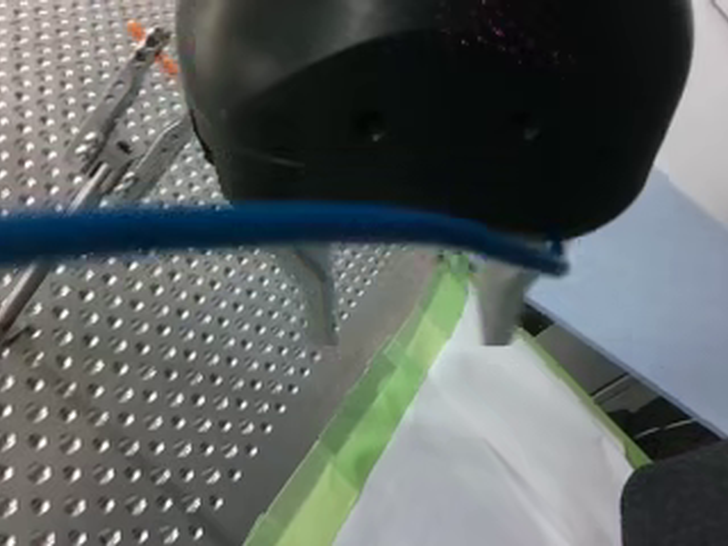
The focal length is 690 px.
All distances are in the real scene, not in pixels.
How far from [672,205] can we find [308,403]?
82.8 cm

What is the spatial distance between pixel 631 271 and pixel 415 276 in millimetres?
371

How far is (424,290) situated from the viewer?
0.626 m

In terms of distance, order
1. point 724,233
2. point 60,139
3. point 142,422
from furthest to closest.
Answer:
point 724,233 > point 60,139 > point 142,422

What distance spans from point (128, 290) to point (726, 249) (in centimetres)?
96.6

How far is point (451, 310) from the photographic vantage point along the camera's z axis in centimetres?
63.9

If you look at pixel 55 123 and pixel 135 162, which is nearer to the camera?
pixel 135 162

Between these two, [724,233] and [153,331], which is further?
[724,233]

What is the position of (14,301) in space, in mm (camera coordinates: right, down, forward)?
(-153, 12, 302)

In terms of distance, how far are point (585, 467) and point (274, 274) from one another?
1.248 ft

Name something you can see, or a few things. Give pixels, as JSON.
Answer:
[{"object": "blue cable", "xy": [151, 228]}]

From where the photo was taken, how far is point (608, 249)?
0.876 m

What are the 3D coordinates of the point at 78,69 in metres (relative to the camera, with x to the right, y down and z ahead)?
(-0.194, -0.138, 0.475)

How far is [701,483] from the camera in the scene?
66.7 cm

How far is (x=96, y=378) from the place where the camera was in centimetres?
33.5

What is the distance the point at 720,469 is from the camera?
0.667m

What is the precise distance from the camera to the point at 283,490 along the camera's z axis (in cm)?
37.2

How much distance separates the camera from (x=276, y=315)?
18.13 inches
